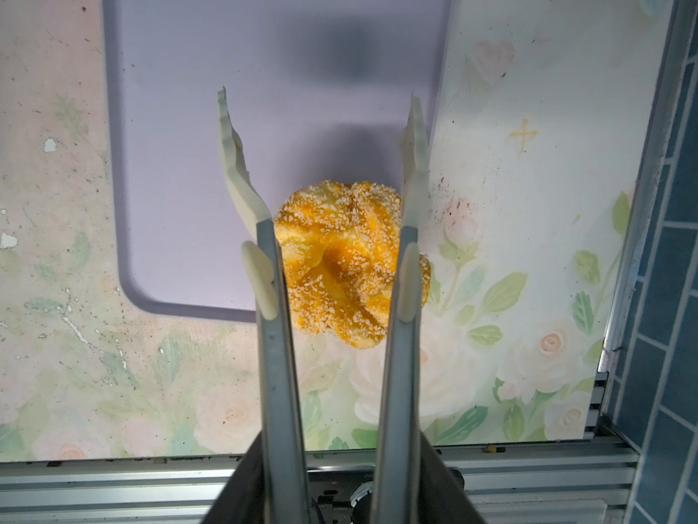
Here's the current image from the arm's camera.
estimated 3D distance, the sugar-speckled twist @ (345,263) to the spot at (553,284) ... 23 centimeters
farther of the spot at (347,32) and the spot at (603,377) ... The spot at (603,377)
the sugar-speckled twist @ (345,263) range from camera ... 24 centimeters
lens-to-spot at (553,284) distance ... 31 centimeters
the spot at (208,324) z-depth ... 29 centimeters
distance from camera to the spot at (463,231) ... 30 centimeters
